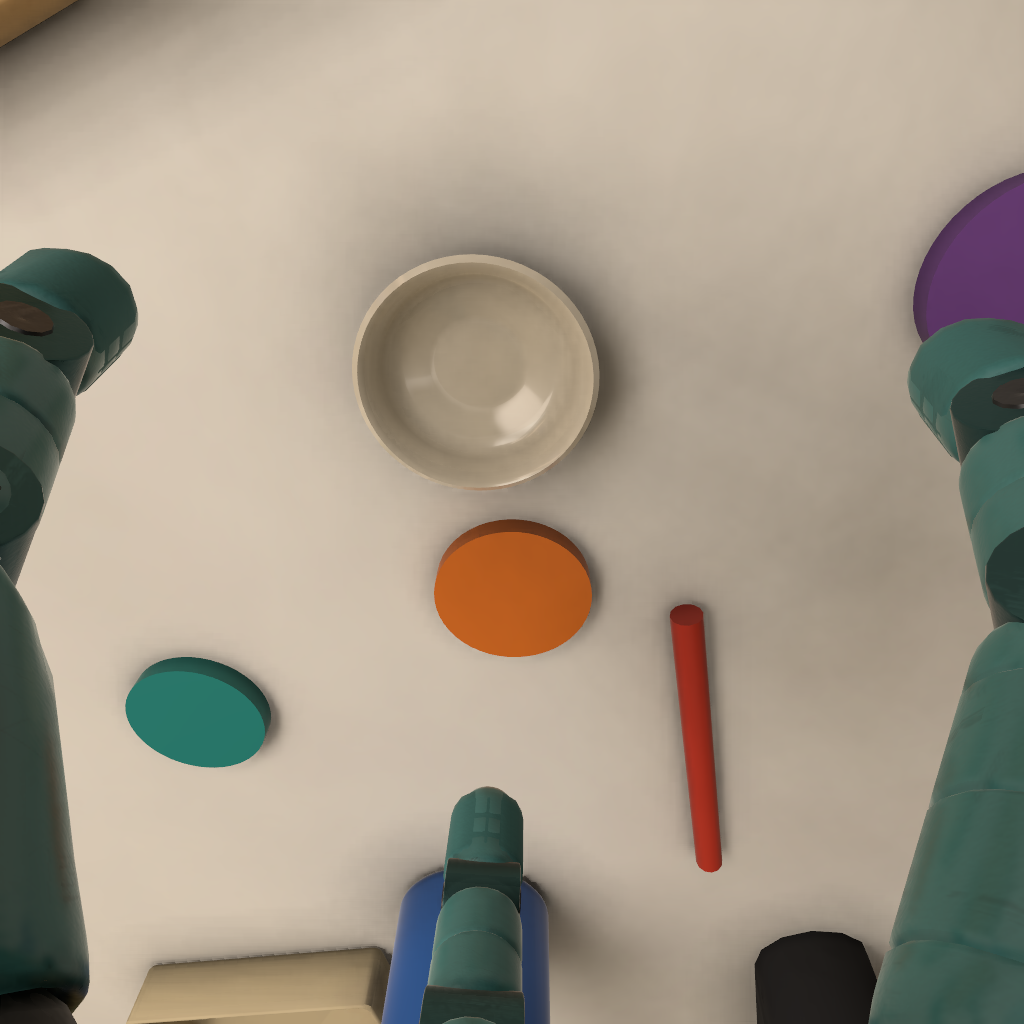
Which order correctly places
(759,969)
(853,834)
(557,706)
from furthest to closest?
(759,969)
(853,834)
(557,706)

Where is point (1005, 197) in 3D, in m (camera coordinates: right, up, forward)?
(0.126, 0.080, 0.180)

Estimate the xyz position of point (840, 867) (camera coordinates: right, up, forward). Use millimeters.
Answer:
(159, -172, 341)

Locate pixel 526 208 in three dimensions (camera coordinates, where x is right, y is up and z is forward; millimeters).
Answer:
(4, 82, 192)

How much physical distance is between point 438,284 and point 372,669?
0.16 m

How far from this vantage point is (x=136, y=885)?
365mm

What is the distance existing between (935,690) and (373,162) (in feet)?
0.91

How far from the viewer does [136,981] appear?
41.7cm

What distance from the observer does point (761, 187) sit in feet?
0.61

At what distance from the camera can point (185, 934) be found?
389mm

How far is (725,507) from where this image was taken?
0.24 meters

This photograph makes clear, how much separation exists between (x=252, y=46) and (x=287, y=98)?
1.3 cm

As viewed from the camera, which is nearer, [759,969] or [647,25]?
[647,25]

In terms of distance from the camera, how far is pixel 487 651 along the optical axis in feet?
0.87

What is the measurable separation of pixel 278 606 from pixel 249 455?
6.4cm

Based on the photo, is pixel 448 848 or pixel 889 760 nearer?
pixel 448 848

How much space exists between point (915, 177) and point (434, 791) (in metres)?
0.29

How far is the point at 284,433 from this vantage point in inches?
9.00

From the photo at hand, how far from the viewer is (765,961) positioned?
375 mm

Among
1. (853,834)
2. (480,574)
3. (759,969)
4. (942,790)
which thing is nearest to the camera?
(942,790)

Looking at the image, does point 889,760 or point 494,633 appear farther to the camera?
point 889,760

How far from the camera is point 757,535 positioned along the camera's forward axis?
0.801 feet

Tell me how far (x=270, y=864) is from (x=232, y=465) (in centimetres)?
22.6
